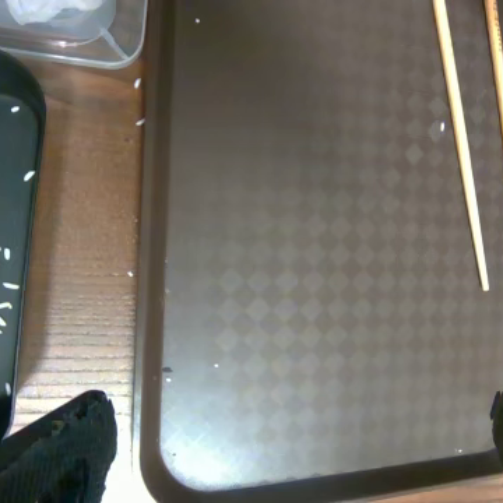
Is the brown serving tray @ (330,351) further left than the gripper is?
no
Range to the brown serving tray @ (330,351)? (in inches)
About 11.7 inches.
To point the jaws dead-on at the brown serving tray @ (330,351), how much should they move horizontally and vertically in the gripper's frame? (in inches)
0.8 inches to the right, 4.6 inches down.
